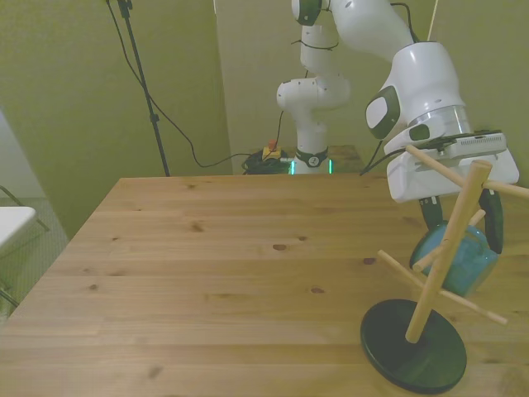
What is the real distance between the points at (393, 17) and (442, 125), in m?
0.297
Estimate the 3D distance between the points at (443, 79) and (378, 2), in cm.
25.5
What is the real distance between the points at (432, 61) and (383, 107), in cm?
9.8
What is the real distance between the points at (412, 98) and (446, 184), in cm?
14.4
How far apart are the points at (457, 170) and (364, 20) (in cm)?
35.5
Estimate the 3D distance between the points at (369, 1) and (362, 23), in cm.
4.2
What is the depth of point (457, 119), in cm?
47.7
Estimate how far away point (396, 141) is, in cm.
49.1
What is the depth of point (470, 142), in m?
0.501
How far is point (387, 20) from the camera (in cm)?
63.5
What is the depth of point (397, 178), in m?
0.478
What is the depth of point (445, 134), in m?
0.475
